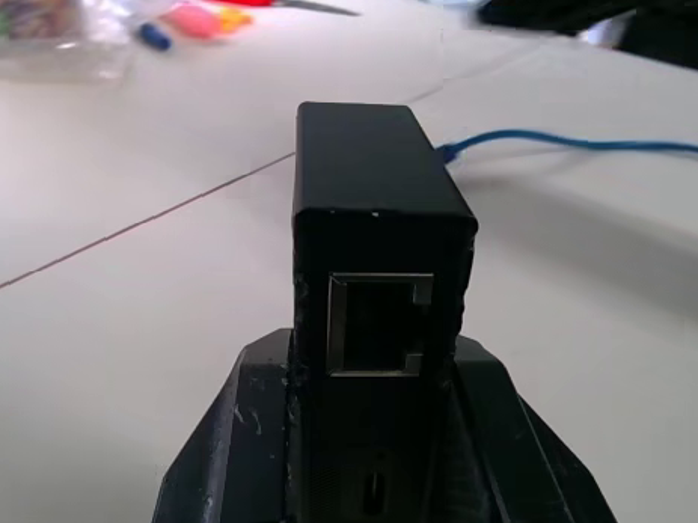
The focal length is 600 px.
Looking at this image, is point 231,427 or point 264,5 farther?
point 264,5

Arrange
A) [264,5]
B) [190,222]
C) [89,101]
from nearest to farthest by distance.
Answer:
[190,222]
[89,101]
[264,5]

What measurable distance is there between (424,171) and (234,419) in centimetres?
4.0

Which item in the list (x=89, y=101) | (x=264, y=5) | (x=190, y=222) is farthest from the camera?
(x=264, y=5)

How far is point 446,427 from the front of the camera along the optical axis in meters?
0.077

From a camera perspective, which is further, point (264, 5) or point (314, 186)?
point (264, 5)

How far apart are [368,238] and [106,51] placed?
40.3 centimetres

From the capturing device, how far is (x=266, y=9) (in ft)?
1.896

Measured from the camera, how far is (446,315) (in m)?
0.073

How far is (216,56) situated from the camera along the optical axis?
0.441 metres

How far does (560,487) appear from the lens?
0.209ft

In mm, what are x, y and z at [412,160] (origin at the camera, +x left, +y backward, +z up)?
(-8, -84, 14)

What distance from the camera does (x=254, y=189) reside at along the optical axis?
0.284 m

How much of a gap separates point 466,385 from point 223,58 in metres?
0.413

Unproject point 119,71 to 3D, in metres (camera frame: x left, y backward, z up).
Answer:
(0.150, -0.386, 0.124)

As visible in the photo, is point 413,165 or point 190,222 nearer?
point 413,165

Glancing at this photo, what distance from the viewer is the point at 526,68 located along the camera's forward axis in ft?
1.731

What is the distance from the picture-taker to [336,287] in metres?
0.071

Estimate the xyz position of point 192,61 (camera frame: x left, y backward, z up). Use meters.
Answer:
(0.112, -0.426, 0.142)

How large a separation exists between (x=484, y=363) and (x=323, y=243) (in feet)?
0.094

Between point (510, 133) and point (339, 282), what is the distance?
1.126 feet

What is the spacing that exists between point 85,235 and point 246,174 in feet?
0.291

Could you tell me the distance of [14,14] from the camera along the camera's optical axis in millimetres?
388
